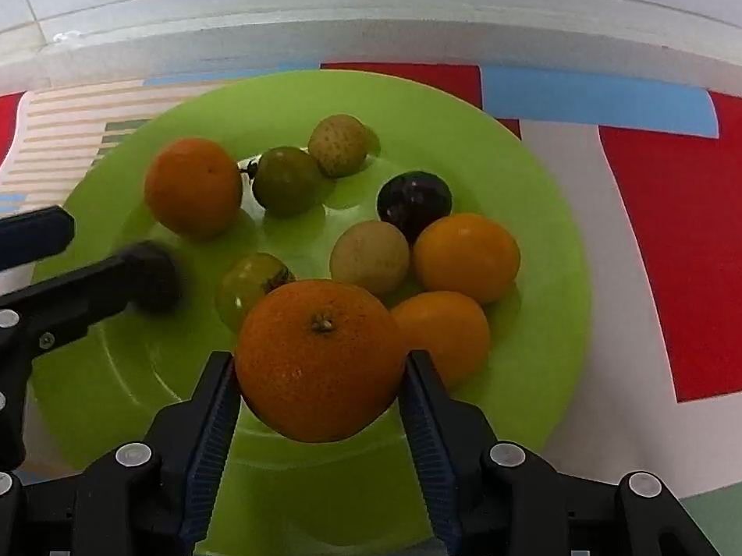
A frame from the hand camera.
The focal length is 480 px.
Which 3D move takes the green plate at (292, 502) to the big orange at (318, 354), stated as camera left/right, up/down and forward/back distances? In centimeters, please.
0.7cm to the right, 5.2cm up and 2.2cm back

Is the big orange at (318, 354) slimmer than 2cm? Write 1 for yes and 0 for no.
0

